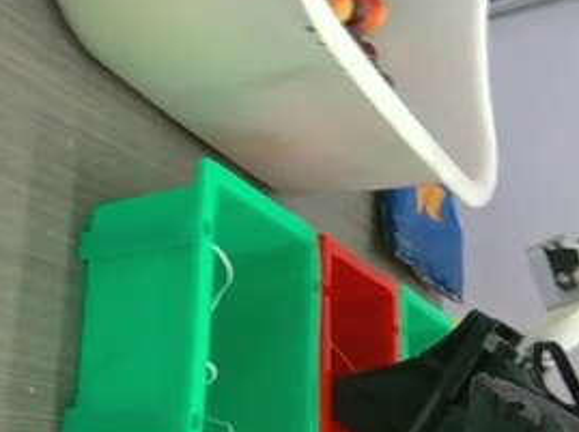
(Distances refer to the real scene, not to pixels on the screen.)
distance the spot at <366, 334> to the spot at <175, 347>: 23.0cm.
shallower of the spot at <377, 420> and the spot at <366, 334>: The spot at <377, 420>.
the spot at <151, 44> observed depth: 42.7cm.
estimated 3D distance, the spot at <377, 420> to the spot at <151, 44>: 24.1cm.
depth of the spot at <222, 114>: 48.7cm.
